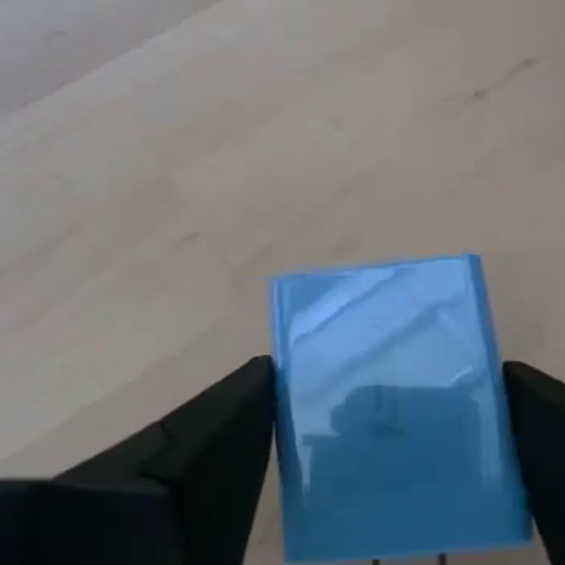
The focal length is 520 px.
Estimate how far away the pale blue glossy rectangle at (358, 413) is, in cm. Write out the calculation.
Real size ≈ 4.3 cm
Opposite edges: (278, 422), (506, 398)
Apparent size = sqrt((506 - 278)^2 + (422 - 398)^2) = 229 px
Depth = focal length * real size / apparent size = 520 * 4.3 / 229 = 9.8 cm
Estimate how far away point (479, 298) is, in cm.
10.3
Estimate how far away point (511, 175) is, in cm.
13.8
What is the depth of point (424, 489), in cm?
9.3
